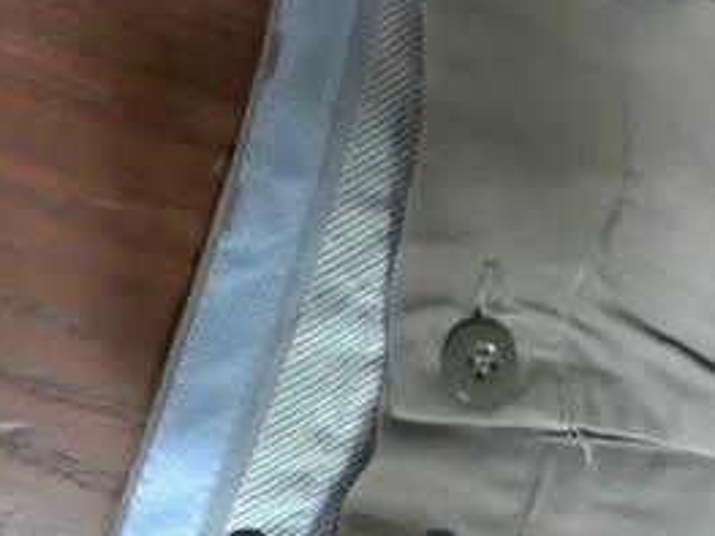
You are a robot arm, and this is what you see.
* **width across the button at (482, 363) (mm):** 16
